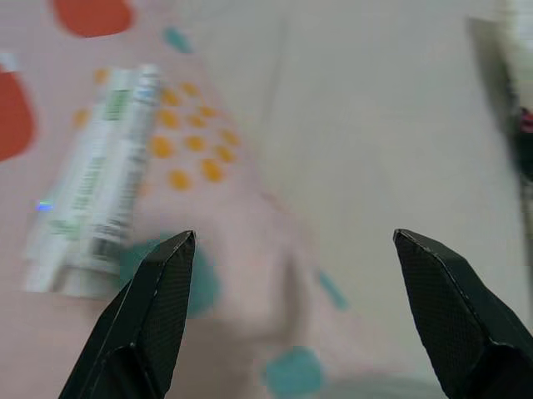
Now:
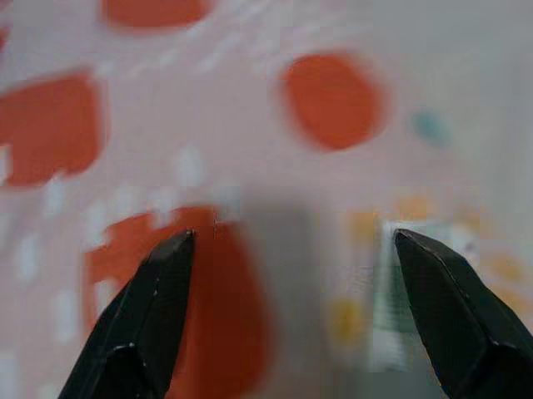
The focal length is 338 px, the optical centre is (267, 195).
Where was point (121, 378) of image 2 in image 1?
on the gripper
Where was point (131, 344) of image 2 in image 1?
on the gripper
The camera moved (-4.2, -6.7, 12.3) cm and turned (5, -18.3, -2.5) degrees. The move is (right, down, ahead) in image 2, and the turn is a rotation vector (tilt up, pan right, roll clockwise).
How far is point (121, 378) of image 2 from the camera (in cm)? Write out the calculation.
In image 1: it moves with the camera, so can't triangulate
Estimated depth ~ 6.8 cm
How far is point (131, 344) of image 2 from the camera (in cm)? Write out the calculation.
In image 1: it moves with the camera, so can't triangulate
Estimated depth ~ 6.6 cm
